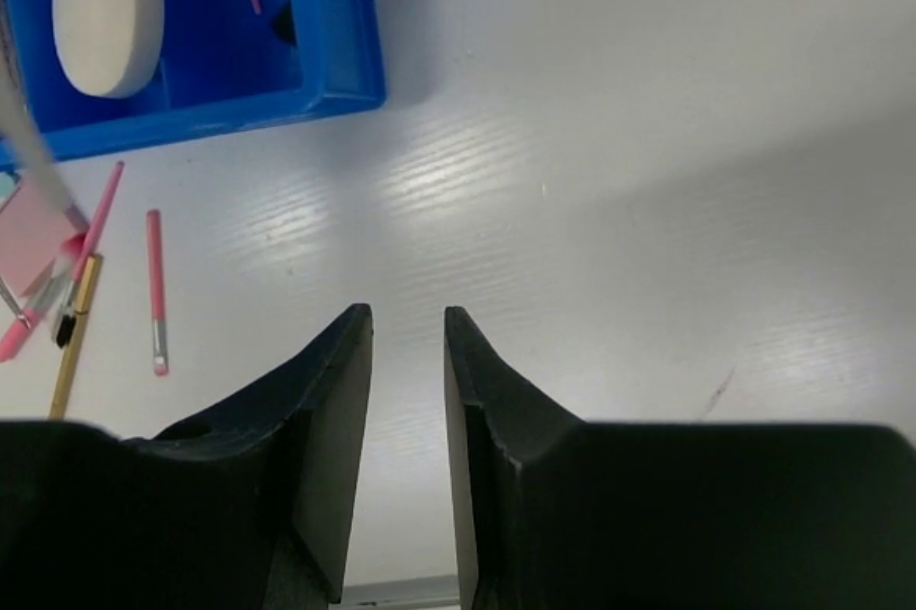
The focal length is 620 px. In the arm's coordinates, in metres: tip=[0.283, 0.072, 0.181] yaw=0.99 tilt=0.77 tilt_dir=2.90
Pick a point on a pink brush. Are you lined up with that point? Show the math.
Pink brush: at (257, 3)
Going straight down, the gripper lands at: (526, 230)
Error right in the picture ≈ -0.139 m
Error up in the picture ≈ 0.115 m
Picture right, in the arm's axes = (cos(yaw), sin(yaw)) = (cos(0.99), sin(0.99)) = (0.549, 0.836)
Picture up, in the arm's axes = (-sin(yaw), cos(yaw)) = (-0.836, 0.549)
Move = error right · picture right + error up · picture up = -0.139 · (0.549, 0.836) + 0.115 · (-0.836, 0.549) = (-0.172, -0.053) m
Target = tip + move = (0.283, 0.072) + (-0.172, -0.053) = (0.111, 0.019) m
Length of the move = √((-0.172)² + (-0.053)²) = 0.180 m
Lined up (within 0.02 m)? 0.180 ≥ 0.02, so no
